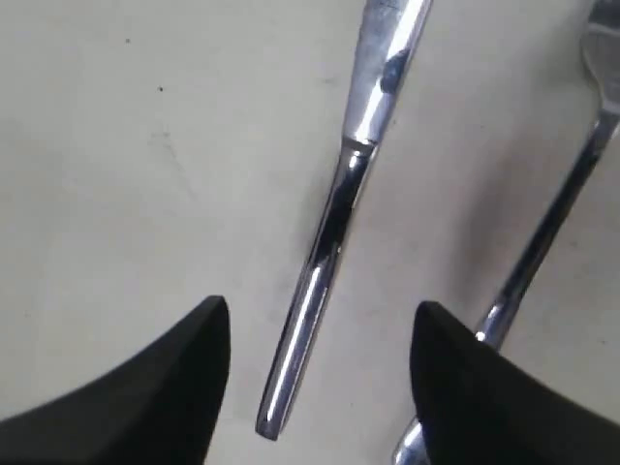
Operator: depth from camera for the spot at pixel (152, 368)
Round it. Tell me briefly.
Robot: The camera is 3 inches from the spot at pixel (152, 368).
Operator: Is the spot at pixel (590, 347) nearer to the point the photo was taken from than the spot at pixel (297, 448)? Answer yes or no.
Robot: Yes.
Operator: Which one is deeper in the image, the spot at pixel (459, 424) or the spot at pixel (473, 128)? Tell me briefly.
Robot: I'd go with the spot at pixel (473, 128).
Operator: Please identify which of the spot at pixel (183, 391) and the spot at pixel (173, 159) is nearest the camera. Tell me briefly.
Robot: Pretty sure it's the spot at pixel (183, 391).
